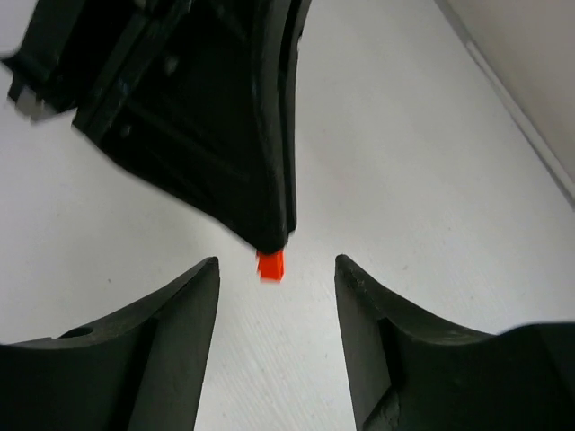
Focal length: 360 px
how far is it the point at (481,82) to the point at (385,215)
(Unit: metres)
0.208 metres
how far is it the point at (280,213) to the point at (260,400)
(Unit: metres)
0.269 metres
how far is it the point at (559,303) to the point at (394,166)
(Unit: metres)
0.231 metres
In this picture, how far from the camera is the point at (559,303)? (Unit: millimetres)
380 millimetres
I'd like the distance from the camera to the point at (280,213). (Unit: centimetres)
13.6 centimetres
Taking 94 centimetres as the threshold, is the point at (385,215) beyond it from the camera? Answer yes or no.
No
